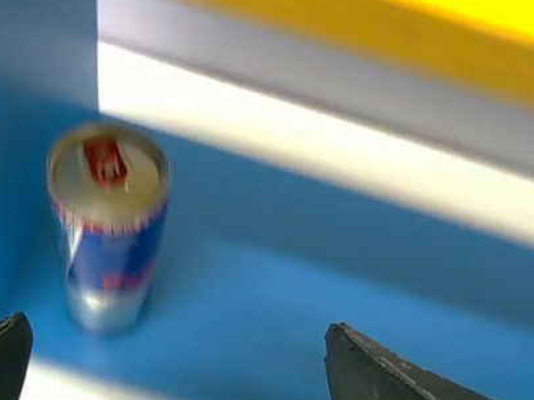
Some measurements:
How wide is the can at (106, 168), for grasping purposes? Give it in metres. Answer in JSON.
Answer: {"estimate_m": 0.046}
